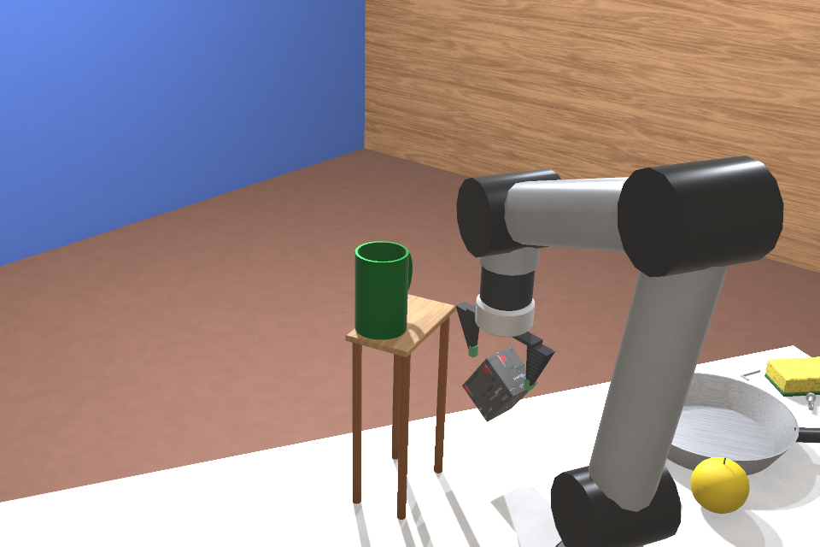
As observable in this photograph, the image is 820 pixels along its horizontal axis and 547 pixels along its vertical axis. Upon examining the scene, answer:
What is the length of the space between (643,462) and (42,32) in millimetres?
3448

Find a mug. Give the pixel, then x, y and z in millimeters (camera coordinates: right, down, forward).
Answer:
[382, 289], at (-33, 19, 1129)

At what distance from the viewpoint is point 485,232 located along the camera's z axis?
3.809 ft

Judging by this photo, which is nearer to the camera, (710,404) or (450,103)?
(710,404)

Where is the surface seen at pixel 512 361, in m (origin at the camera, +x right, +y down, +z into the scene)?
(0.142, 0.122, 1.307)

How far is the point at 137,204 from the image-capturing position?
4363mm

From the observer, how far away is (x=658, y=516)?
1.054 metres

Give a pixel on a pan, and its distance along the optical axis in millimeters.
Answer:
(735,425), 1467 millimeters

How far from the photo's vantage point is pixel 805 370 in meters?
1.568

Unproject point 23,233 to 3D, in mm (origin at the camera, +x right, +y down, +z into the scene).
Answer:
(-1614, -166, 3948)

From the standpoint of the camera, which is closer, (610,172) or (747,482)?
(747,482)

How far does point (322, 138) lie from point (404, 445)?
416.4 centimetres

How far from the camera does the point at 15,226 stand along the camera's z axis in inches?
153.94

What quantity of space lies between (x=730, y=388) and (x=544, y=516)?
1.443 feet

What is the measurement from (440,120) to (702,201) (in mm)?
4354

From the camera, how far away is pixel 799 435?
4.539 feet

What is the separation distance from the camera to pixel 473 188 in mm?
1175

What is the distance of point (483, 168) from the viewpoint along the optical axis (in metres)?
5.031

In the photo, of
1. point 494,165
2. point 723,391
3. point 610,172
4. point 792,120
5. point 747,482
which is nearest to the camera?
point 747,482
